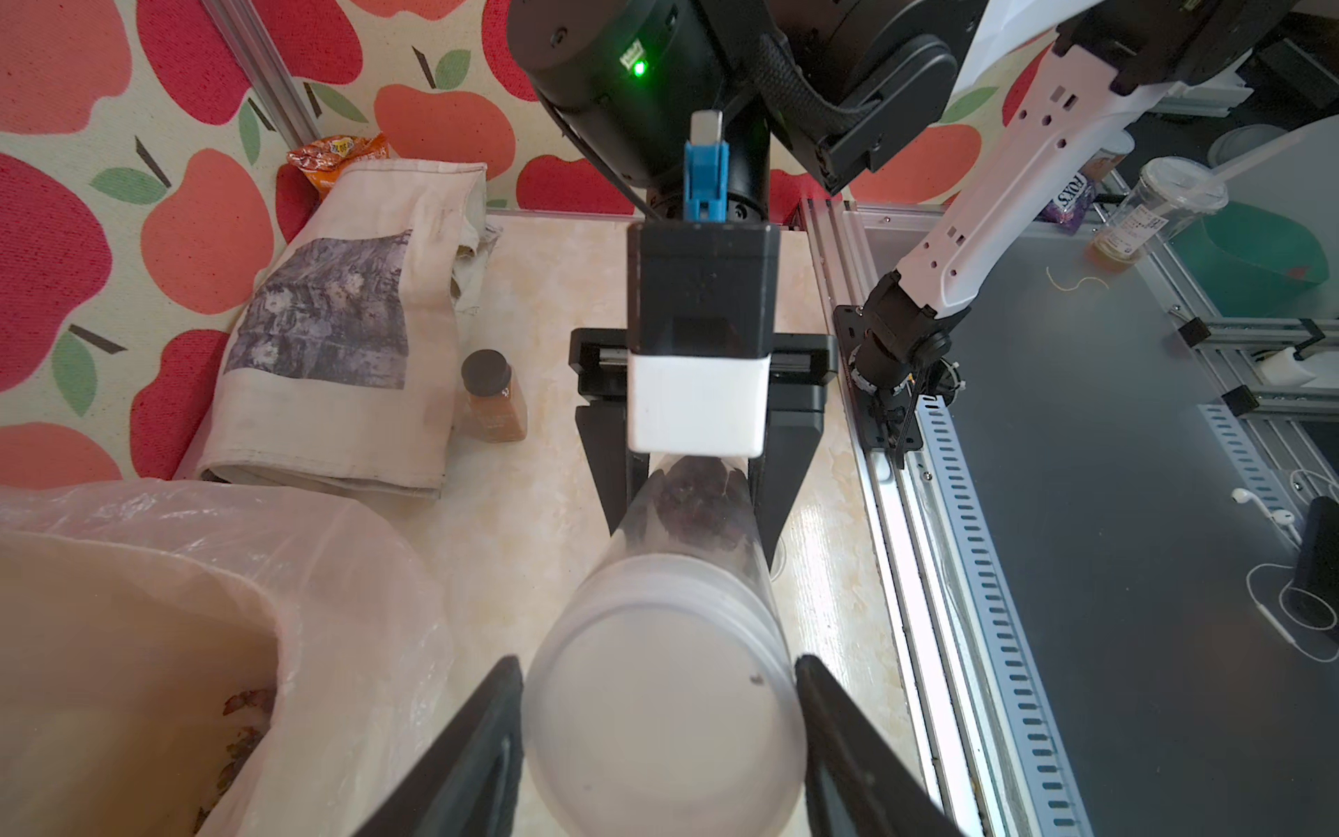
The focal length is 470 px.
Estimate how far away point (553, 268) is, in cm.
64.0
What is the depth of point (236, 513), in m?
0.215
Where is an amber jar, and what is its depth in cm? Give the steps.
Location: (485, 370)
Opposite edges: (470, 404), (520, 388)
Size in pixels = sqrt((520 - 470)^2 + (404 - 388)^2) = 52 px
True size: about 4.7 cm
Distance from the camera = focal length * true size / size in pixels = 470 * 4.7 / 52 = 42.5 cm
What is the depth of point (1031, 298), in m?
0.668
